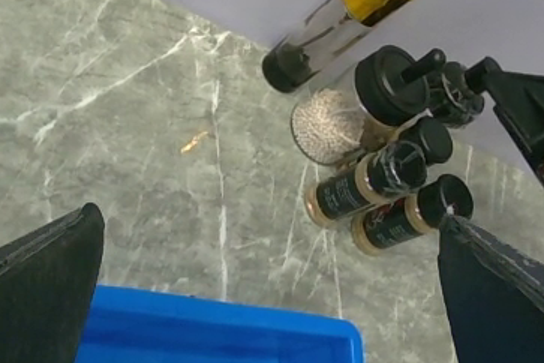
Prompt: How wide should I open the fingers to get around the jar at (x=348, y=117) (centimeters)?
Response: Somewhere near 6.3 centimeters.

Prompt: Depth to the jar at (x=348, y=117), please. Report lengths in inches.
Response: The jar at (x=348, y=117) sits about 19.1 inches away.

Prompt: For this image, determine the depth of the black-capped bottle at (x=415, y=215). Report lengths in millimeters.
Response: About 467 millimeters.

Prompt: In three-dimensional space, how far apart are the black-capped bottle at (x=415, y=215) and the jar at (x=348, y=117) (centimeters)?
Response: Around 9.6 centimeters, point to point.

